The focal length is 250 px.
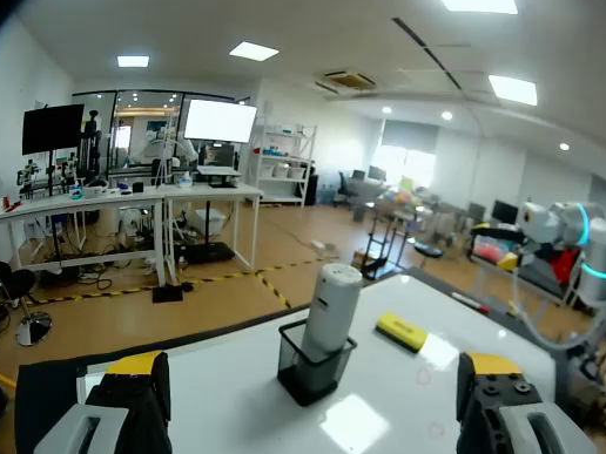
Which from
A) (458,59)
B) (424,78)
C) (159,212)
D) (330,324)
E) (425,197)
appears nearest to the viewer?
(330,324)

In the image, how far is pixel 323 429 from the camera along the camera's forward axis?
0.240 metres

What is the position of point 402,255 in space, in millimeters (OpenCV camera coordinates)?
(1386, 381, 3275)

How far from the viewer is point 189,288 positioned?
5.844ft

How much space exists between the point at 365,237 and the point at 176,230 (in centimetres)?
278.3

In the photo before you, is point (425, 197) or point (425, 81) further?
point (425, 197)

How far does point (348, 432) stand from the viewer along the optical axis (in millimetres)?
237

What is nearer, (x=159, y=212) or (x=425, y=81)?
(x=159, y=212)

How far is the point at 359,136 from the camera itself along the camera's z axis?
588.1 centimetres

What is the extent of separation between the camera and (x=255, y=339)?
0.396 meters

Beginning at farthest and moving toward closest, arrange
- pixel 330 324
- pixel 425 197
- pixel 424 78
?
pixel 425 197, pixel 424 78, pixel 330 324

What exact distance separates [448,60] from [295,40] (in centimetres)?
187.0

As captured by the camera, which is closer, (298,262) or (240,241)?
(298,262)

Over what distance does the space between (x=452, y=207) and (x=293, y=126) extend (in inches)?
147.31

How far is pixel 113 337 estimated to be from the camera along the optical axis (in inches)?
42.92

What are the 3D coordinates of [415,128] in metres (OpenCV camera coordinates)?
(2.537, -2.340, 5.026)

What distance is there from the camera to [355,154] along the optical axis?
19.639 ft

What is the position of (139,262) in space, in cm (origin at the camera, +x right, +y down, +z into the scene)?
(-157.9, 29.9, 200.1)

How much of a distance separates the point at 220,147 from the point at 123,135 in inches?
164.70

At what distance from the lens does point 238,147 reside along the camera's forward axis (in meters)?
5.497

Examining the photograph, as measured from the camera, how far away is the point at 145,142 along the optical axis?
7.482 feet

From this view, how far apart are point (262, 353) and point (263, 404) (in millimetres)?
101

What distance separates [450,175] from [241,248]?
4.388 m
